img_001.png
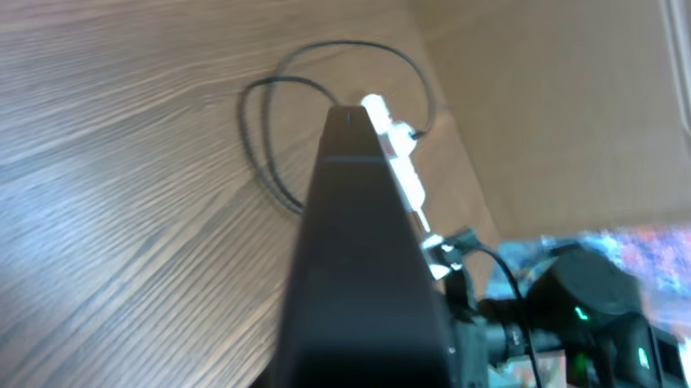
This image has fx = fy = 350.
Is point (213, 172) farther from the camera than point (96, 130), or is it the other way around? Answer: Point (213, 172)
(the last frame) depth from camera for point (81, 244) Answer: Roughly 25.9 centimetres
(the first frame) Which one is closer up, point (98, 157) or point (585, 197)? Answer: Point (98, 157)
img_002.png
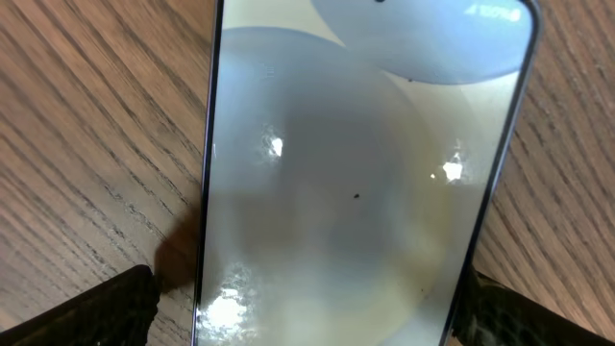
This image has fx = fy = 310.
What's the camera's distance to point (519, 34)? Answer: Roughly 7.7 centimetres
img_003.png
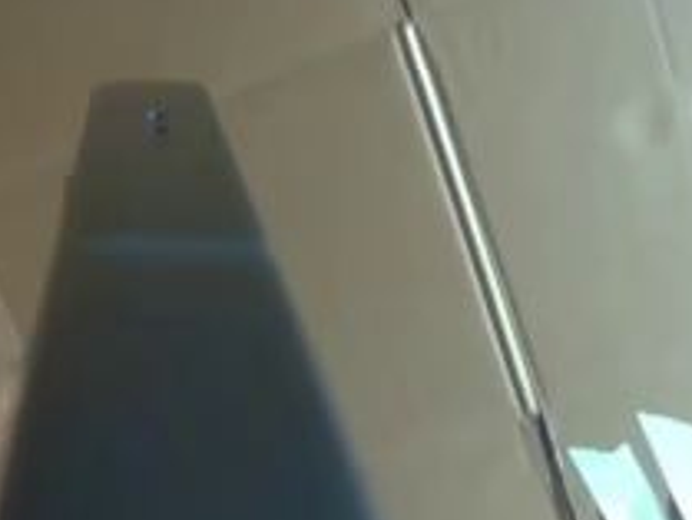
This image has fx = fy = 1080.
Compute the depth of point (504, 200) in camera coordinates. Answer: Roughly 101.2 centimetres
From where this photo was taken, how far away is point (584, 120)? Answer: Roughly 100.3 centimetres
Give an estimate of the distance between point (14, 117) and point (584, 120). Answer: Roughly 51.0 centimetres
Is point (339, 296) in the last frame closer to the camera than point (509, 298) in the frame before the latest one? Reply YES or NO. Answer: NO
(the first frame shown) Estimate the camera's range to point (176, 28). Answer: Roughly 35.3 centimetres
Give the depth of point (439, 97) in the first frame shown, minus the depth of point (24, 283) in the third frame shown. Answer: -15.7 centimetres
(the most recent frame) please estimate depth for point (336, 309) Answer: Roughly 102.6 centimetres
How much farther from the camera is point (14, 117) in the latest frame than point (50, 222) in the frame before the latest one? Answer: 87.9 centimetres
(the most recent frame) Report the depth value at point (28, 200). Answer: Roughly 99.5 centimetres
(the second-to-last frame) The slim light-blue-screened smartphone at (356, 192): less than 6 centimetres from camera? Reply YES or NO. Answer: NO
